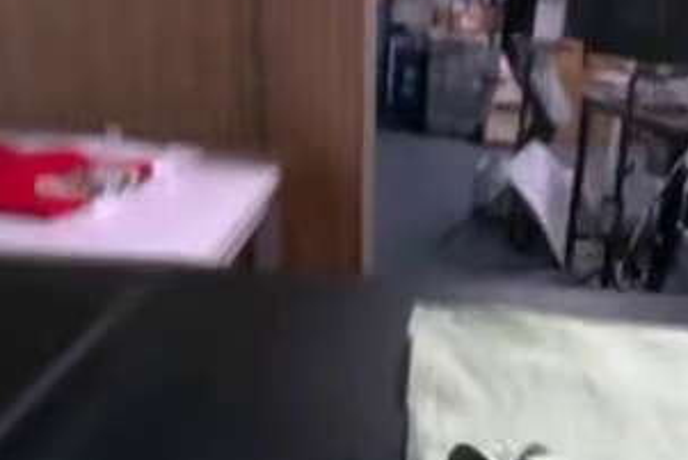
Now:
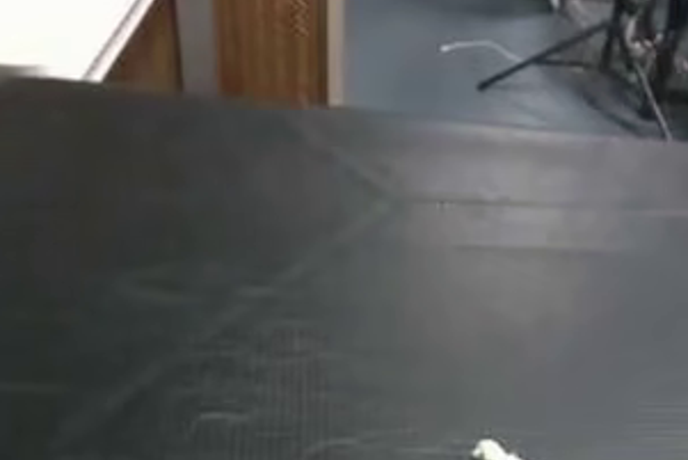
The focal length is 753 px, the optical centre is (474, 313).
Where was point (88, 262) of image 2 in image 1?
[229, 336]
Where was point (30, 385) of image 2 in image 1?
[207, 376]
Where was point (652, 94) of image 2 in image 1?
hidden
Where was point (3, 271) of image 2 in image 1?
[188, 339]
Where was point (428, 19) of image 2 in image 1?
[451, 276]
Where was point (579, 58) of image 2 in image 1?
hidden
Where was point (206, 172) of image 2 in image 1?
[289, 304]
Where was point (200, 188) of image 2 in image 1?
[285, 310]
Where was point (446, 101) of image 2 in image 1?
hidden
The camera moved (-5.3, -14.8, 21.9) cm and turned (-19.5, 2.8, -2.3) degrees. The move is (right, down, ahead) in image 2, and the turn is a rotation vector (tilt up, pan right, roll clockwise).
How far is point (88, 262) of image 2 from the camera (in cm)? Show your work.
In image 1: (229, 336)
Lens distortion: small
With the camera's turn undone = (229, 336) rotated by (19.5, -2.8, 2.3) degrees = (178, 58)
Shift in y = 58 - 262 = -204 px
Pixels from centre = 58 - 313 = -255 px
Depth = (focal length · move down - pixels from centre · move ahead) / shift = (753 · (-14.8) - (-255) · 21.9) / (-204) = (-11144.4 - (-5584.5)) / (-204) = -5559.9 / (-204) = 27.3 cm
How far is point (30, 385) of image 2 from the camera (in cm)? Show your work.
In image 1: (207, 376)
Lens distortion: small
With the camera's turn undone = (207, 376) rotated by (19.5, -2.8, 2.3) degrees = (158, 102)
Shift in y = 102 - 385 = -283 px
Pixels from centre = 102 - 313 = -211 px
Depth = (focal length · move down - pixels from centre · move ahead) / shift = (753 · (-14.8) - (-211) · 21.9) / (-283) = (-11144.4 - (-4620.9)) / (-283) = -6523.5 / (-283) = 23.1 cm
